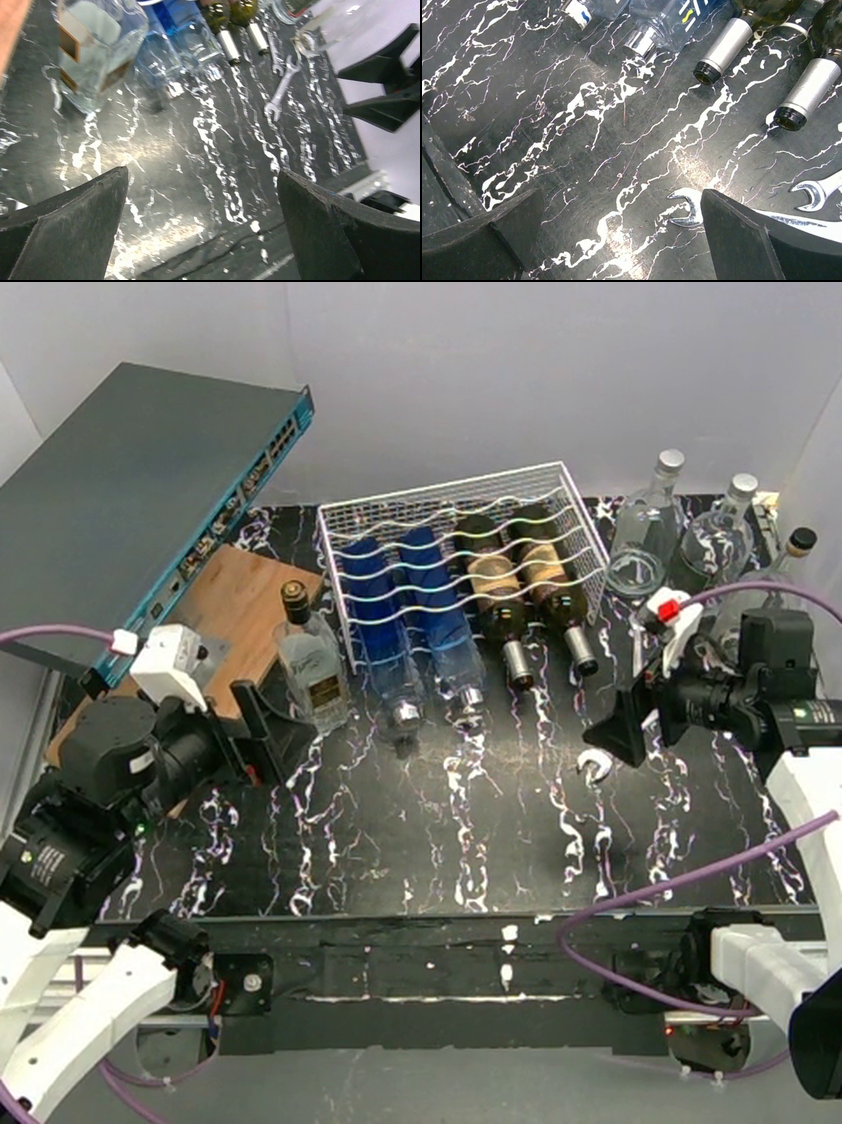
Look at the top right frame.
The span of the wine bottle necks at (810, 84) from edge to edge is 28 millimeters.
